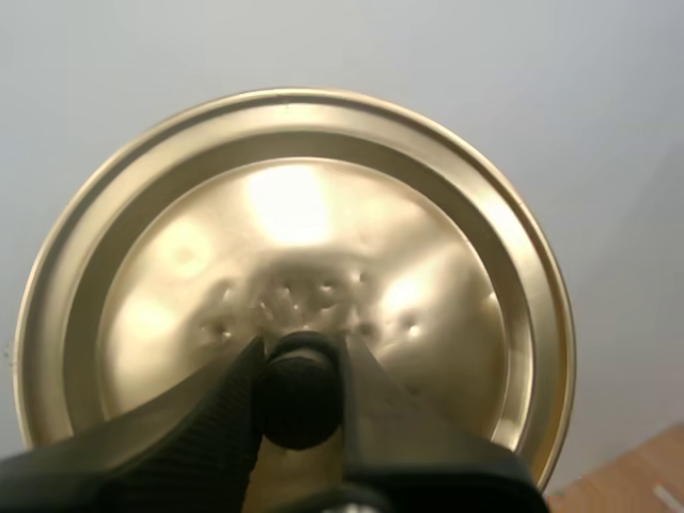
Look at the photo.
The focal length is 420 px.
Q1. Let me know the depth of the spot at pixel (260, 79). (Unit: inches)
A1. 13.0

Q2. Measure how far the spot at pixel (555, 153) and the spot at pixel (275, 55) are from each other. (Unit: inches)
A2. 11.2

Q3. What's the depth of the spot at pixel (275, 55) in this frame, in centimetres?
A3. 32.6

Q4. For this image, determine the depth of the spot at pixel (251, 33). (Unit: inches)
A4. 12.5

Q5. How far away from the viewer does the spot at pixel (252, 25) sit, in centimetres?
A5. 31.6

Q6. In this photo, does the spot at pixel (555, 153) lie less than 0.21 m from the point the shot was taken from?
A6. no

